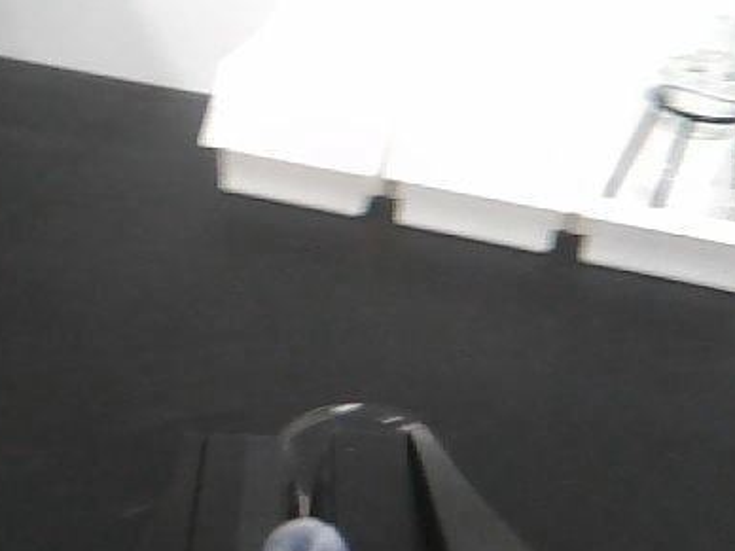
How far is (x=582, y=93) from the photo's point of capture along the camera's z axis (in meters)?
0.822

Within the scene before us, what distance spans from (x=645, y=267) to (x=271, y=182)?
315 millimetres

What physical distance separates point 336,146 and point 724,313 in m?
0.323

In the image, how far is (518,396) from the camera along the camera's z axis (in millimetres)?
608

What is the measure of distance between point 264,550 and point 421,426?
43.1 centimetres

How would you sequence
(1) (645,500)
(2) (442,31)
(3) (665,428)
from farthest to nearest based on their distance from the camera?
(2) (442,31)
(3) (665,428)
(1) (645,500)

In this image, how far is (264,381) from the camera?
0.593 metres

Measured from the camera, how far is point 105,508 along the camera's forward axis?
1.616 ft

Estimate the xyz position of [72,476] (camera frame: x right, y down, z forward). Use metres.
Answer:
(-0.162, 0.111, 0.509)

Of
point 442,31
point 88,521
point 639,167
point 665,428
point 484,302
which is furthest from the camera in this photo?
point 442,31

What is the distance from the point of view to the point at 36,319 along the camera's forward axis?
623mm

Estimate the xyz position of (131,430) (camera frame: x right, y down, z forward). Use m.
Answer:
(-0.138, 0.091, 0.543)

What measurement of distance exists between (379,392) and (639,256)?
27.3 centimetres

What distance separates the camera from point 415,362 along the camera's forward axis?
62.7cm

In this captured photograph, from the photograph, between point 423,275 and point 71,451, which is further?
point 423,275

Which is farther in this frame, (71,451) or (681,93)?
(681,93)

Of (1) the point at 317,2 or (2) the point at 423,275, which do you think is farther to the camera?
(1) the point at 317,2

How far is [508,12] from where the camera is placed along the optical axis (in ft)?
2.950

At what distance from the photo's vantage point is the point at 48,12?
40.15 inches

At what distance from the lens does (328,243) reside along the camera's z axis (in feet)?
2.435

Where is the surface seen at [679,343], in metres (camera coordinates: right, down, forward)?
(0.218, 0.048, 0.680)

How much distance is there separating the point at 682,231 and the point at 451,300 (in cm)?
18.9

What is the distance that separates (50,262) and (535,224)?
384 millimetres
